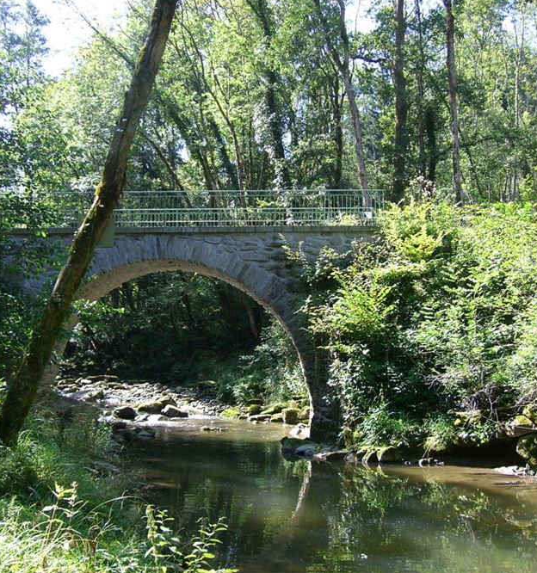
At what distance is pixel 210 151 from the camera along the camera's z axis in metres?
20.0

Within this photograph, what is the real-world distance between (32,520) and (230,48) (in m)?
15.6

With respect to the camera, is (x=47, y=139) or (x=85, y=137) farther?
(x=85, y=137)

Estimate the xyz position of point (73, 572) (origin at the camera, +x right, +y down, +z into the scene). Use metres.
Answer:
(-0.95, 1.39, 3.05)

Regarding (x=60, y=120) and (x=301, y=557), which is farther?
(x=60, y=120)

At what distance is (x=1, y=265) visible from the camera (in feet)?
23.4

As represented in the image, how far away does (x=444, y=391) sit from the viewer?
8.67 meters

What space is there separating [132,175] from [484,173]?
42.5ft

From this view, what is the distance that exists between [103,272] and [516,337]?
7192 millimetres

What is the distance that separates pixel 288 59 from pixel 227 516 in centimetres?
1435

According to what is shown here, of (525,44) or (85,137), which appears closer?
(85,137)

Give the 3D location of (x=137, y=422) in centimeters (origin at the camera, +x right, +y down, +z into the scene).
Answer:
(-282, 293, 1347)

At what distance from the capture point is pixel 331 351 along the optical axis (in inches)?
410

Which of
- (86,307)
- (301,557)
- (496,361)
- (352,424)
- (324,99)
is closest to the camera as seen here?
(301,557)

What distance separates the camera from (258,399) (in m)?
16.4

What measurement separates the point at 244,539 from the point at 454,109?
42.8 ft

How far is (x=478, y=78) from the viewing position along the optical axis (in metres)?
23.5

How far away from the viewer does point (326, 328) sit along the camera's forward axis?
33.5ft

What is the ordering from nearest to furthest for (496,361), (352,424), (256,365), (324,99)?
1. (496,361)
2. (352,424)
3. (256,365)
4. (324,99)

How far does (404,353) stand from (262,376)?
8171 mm

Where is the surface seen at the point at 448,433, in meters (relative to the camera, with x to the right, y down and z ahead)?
(2.41, 1.96, 8.36)

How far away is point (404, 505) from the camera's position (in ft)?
21.0

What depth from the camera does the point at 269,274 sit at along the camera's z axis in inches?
452
